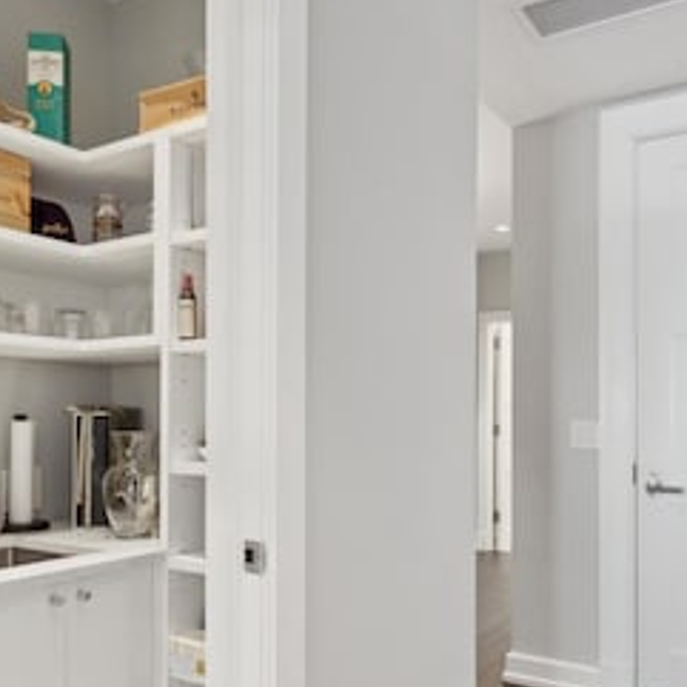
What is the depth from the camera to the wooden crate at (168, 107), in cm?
194.7
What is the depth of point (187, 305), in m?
1.870
